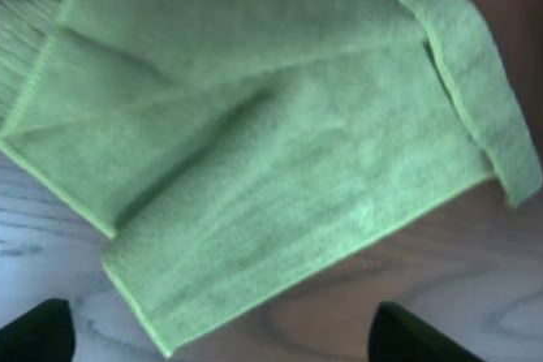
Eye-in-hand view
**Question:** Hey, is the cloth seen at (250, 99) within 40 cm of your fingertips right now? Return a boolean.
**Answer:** true

